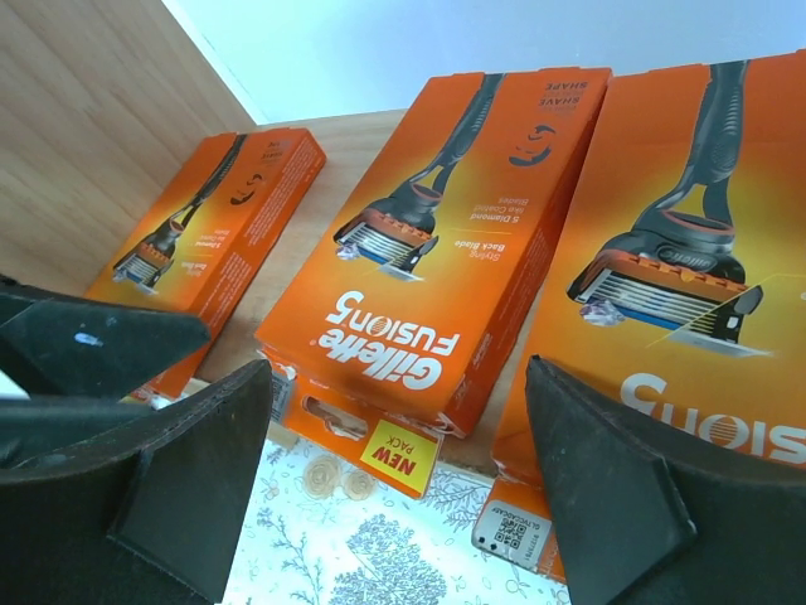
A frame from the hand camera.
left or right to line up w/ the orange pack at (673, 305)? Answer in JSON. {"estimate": "right"}
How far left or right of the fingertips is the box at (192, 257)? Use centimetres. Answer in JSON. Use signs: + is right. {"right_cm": -11.6}
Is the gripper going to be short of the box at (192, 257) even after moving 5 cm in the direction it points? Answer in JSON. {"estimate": true}
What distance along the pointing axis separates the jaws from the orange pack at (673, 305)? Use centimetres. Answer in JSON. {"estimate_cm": 1.6}
